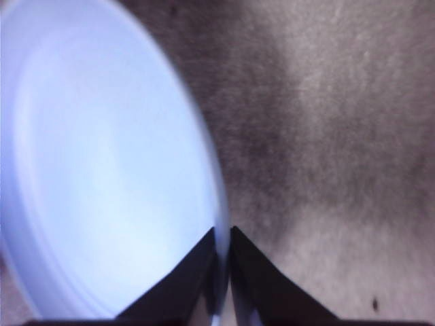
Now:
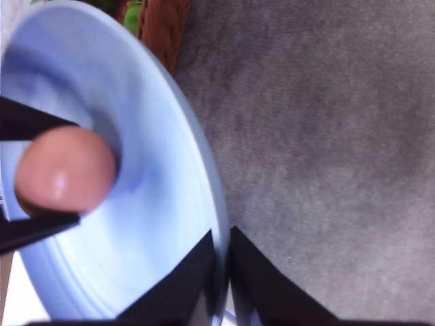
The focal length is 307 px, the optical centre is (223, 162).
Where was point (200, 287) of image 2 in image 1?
on the gripper
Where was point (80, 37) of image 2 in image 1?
out of view
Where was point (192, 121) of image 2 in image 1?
moved
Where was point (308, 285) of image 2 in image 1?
out of view
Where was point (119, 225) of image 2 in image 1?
out of view
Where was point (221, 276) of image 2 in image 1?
on the gripper
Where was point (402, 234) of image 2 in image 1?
hidden
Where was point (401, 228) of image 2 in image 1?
hidden
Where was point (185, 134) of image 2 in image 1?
moved
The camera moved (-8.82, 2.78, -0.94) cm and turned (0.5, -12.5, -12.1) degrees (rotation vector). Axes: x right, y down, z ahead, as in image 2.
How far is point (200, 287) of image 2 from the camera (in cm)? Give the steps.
Same point in image 1: it moves with the camera, so can't triangulate
Depth ≈ 7.6 cm
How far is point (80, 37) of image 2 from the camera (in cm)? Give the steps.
Same point in image 1: out of view, so can't triangulate
Depth ≈ 14.4 cm
